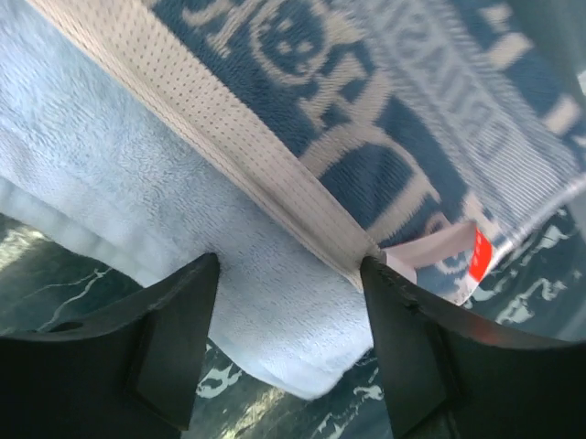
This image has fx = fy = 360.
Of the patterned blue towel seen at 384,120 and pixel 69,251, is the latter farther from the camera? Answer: Yes
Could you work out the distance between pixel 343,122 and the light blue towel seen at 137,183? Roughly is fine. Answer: Roughly 8 centimetres
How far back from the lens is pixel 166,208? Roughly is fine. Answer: Roughly 13 centimetres
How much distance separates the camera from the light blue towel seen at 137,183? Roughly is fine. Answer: Roughly 13 centimetres
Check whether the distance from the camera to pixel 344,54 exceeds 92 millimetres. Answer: Yes
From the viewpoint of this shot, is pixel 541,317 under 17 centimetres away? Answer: No
